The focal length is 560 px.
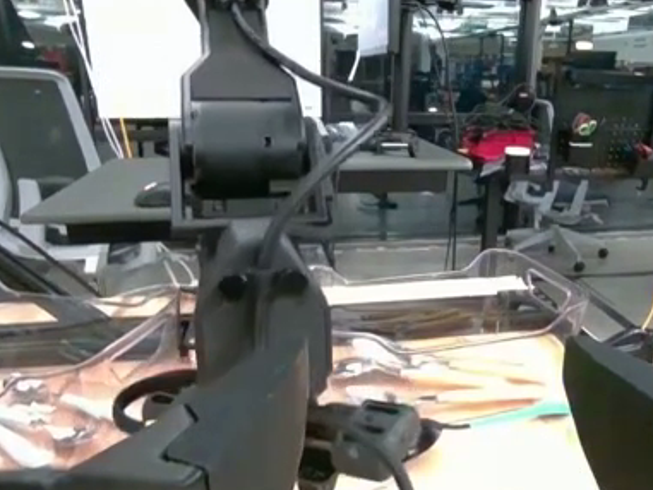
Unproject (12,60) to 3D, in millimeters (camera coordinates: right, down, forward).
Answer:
(-1767, -1048, 3416)

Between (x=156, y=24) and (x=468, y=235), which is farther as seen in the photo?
(x=468, y=235)

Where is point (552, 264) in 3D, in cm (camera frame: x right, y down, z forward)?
(142.4, 12.3, 333.1)

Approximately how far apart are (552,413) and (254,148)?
0.371m

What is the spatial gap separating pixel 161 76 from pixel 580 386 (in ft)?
10.078

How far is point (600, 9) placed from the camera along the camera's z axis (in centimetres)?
336.9

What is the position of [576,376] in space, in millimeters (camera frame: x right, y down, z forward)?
(45, 24, 94)

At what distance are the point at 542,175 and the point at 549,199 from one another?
1.218 m

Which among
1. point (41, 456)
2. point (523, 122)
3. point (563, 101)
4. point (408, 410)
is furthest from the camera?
point (523, 122)

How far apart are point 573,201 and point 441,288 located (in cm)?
299.9

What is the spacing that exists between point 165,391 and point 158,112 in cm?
280.2

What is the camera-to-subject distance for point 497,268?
77.2cm

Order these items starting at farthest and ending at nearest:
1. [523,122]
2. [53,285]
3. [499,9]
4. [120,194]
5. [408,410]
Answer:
[499,9] → [523,122] → [120,194] → [53,285] → [408,410]

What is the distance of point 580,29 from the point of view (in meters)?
3.400

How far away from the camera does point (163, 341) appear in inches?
20.66

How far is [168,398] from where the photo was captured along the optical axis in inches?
14.84

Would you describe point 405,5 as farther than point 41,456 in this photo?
Yes

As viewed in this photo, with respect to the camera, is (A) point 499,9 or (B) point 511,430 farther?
(A) point 499,9

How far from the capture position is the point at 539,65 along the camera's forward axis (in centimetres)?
341.2

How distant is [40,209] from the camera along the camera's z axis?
1025mm

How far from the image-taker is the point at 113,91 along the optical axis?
115.17 inches

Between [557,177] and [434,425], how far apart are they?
79.30 inches

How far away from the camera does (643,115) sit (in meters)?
2.133
